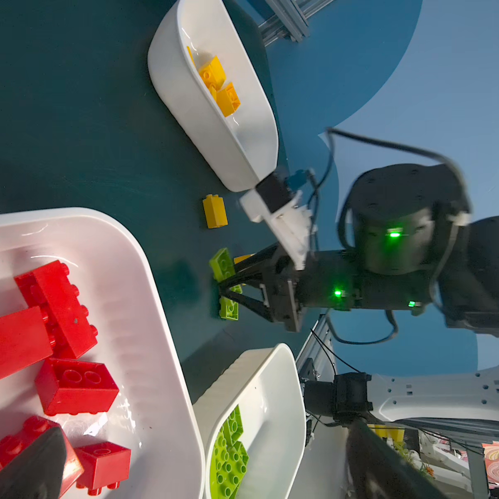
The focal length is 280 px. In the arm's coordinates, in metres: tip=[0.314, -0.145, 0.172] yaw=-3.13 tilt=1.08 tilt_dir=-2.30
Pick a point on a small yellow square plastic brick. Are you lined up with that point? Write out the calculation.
Small yellow square plastic brick: at (213, 201)
Where the gripper would land if lowered straight down: (20, 389)
Error right in the image: about 0.203 m
Error up in the image: about 0.205 m
Image right, in the arm's axes = (cos(yaw), sin(yaw)) = (cos(-3.13), sin(-3.13)) = (-1.000, -0.012)
Image up, in the arm's axes = (-sin(yaw), cos(yaw)) = (0.012, -1.000)
Move = error right * image right + error up * image up = 0.203 * (-1.000, -0.012) + 0.205 * (0.012, -1.000) = (-0.201, -0.207) m
New position = tip + move = (0.314, -0.145) + (-0.201, -0.207) = (0.113, -0.352) m
Length of the move = sqrt((-0.201)^2 + (-0.207)^2) = 0.289 m
Lined up (within 0.02 m)? 0.289 >= 0.02, so no
